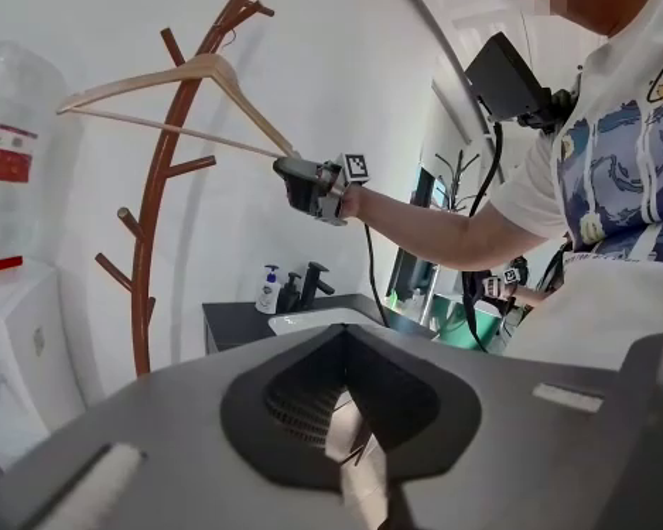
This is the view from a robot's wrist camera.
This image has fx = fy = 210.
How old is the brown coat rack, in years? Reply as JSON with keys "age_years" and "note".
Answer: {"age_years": null, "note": "can't tell the age from a photo"}
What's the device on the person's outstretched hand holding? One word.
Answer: Hanger
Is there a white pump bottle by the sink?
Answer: Yes, there's a white pump bottle beside the sink.
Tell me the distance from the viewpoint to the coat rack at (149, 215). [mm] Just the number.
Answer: 289
